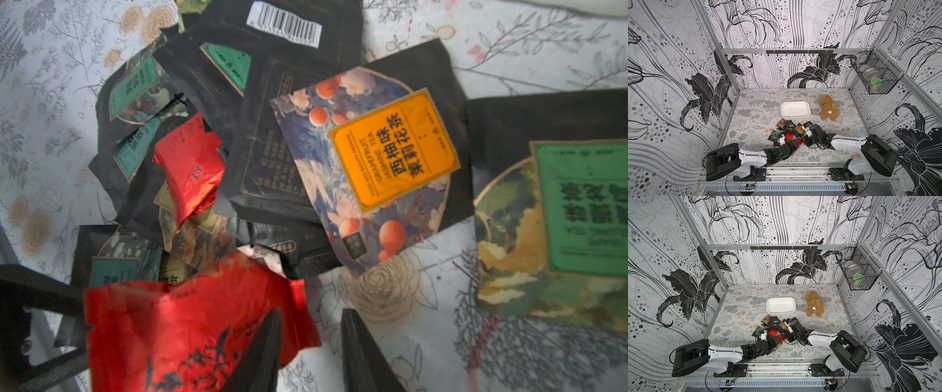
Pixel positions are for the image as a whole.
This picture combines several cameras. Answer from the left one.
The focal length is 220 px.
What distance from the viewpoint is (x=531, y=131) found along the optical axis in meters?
0.097

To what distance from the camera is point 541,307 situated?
86mm

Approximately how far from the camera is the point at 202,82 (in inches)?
4.22

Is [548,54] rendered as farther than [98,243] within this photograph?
No

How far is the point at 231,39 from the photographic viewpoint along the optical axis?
104 millimetres

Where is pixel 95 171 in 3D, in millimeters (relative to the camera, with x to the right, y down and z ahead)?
(-180, -19, 183)

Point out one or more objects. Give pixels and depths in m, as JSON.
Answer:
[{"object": "orange-labelled sachet", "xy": [390, 150], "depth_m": 0.098}]

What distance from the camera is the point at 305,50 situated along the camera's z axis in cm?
10.8

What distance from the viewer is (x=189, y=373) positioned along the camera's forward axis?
0.083 metres

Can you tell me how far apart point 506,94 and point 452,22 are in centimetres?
4.7

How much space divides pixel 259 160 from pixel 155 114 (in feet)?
0.409

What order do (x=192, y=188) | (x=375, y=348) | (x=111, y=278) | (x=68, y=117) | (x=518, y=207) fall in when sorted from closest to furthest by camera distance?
(x=375, y=348), (x=518, y=207), (x=192, y=188), (x=111, y=278), (x=68, y=117)

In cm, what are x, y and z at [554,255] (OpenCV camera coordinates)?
(9.5, 2.1, 8.5)

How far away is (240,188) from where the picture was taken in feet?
0.309

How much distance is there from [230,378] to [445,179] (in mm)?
106

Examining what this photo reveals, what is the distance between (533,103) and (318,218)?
0.108 metres

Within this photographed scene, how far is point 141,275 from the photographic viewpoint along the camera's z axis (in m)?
0.139

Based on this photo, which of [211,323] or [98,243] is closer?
[211,323]
